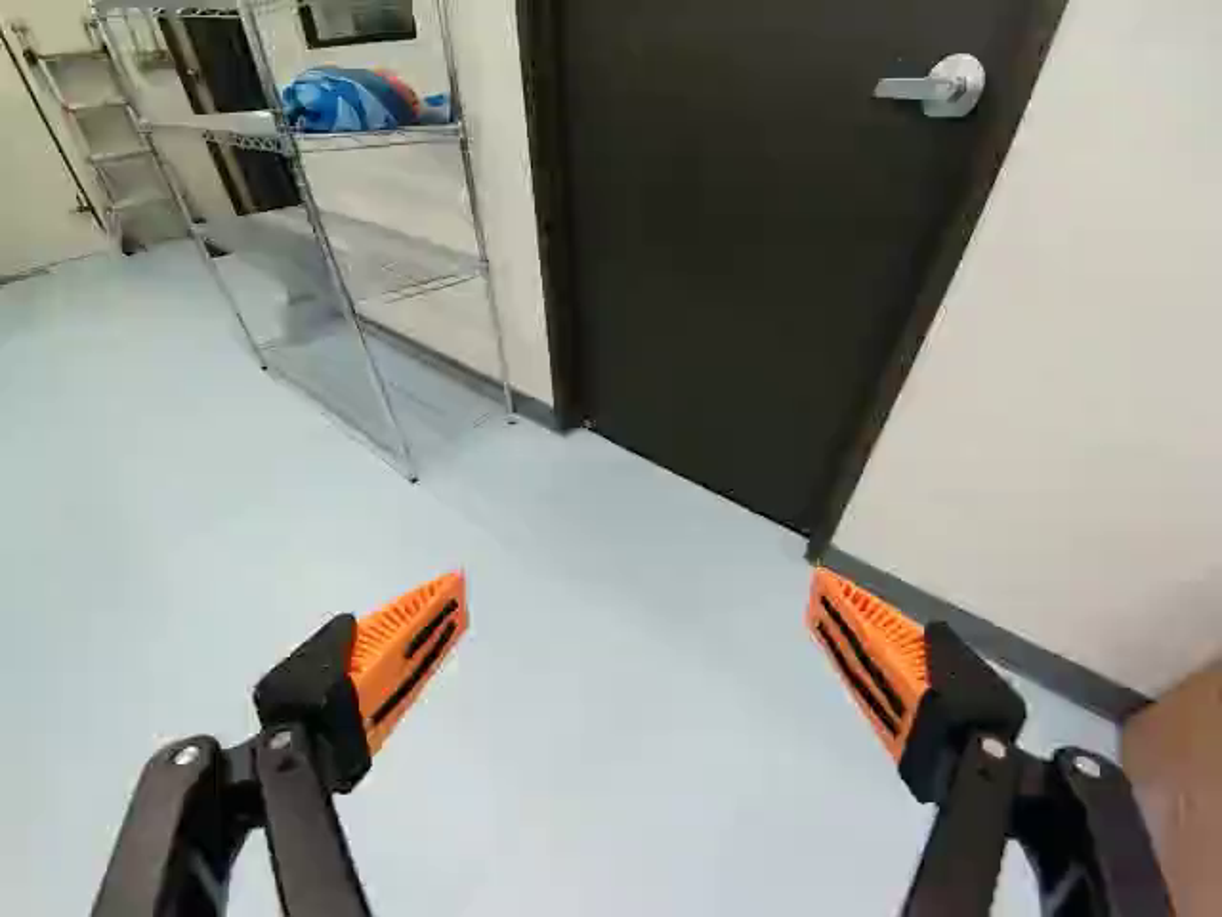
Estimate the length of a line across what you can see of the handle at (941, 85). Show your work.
Real size ~ 14.5 cm
Edge pixels: (877, 85), (984, 85)
Size in the image = 984 - 877 = 107 px
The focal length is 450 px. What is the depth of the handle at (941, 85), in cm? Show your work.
Distance from the camera = focal length * real size / size in the image = 450 * 14.5 / 107 = 61.0 cm
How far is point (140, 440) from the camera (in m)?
1.555
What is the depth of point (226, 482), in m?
1.390
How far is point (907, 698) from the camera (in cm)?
11.9
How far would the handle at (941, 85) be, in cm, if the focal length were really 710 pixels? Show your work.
Distance from the camera = focal length * real size / size in the image = 710 * 14.5 / 107 = 96.2 cm
